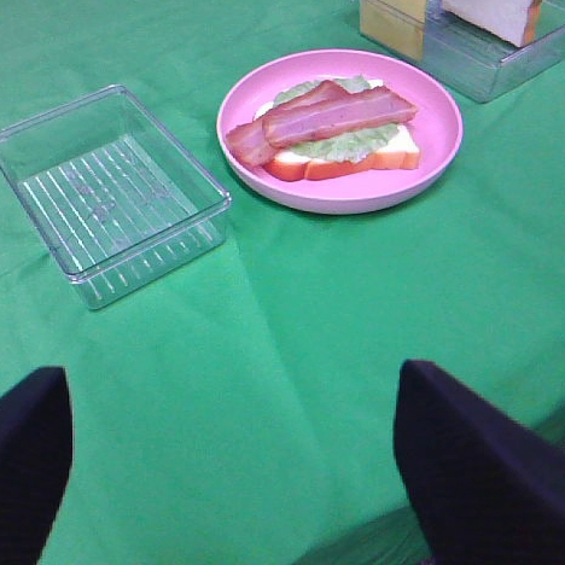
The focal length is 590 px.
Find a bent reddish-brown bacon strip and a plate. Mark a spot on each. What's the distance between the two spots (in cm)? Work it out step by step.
Bent reddish-brown bacon strip: at (373, 106), depth ~ 52.7 cm
Plate: at (366, 191), depth ~ 50.0 cm
Gap in the image plane ~ 7.8 cm
Depth gap = 52.7 - 50.0 = 2.7 cm
Total distance = sqrt(gap in the image plane**2 + depth gap**2) = sqrt(7.8**2 + 2.7**2) = 8.3 cm
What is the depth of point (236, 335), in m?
0.422
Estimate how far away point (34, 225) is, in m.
0.452
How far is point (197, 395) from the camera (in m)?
0.393
